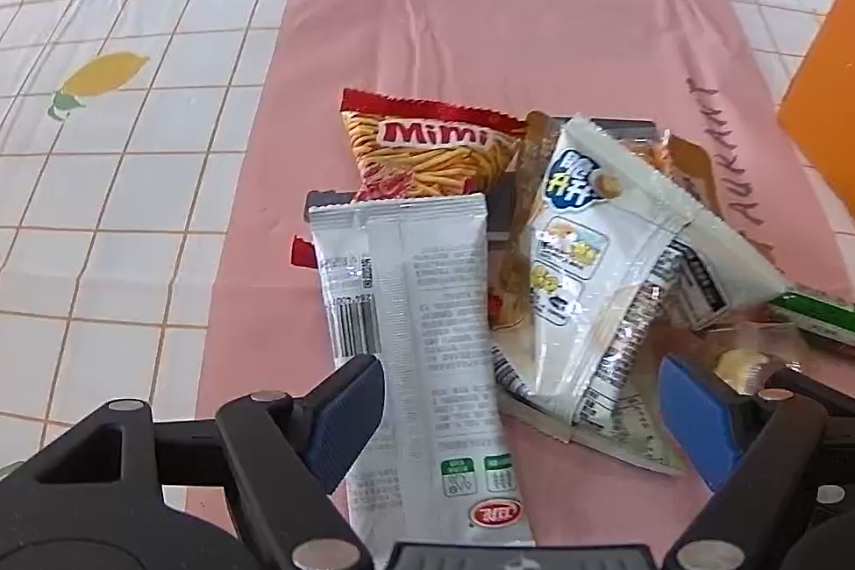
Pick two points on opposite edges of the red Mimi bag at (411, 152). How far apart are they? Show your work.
Actual size: about 6.5 cm
Opposite edges: (350, 144), (510, 165)
Size in the image = sqrt((510 - 350)^2 + (165 - 144)^2) = 161 px
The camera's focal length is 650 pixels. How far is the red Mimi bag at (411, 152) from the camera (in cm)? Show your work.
Depth = focal length * actual size / size in the image = 650 * 6.5 / 161 = 26.2 cm
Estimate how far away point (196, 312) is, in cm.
24.1
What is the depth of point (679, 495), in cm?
22.1
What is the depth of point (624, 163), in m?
0.249
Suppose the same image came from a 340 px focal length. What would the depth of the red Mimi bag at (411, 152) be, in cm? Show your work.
Depth = focal length * actual size / size in the image = 340 * 6.5 / 161 = 13.7 cm
